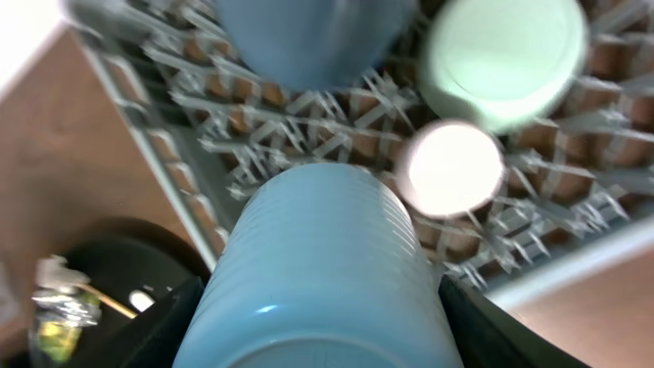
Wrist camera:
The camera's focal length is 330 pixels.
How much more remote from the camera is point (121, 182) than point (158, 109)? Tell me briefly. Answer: 9.4 cm.
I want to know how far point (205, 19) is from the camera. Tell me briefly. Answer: Estimated at 37.0 cm.
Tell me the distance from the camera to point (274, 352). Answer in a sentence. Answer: Its depth is about 6.6 cm.
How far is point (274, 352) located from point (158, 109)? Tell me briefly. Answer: Looks like 35.3 cm.
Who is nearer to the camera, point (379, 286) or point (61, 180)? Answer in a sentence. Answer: Point (379, 286) is the nearer one.
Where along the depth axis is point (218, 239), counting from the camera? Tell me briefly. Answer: Somewhere near 34.2 cm.
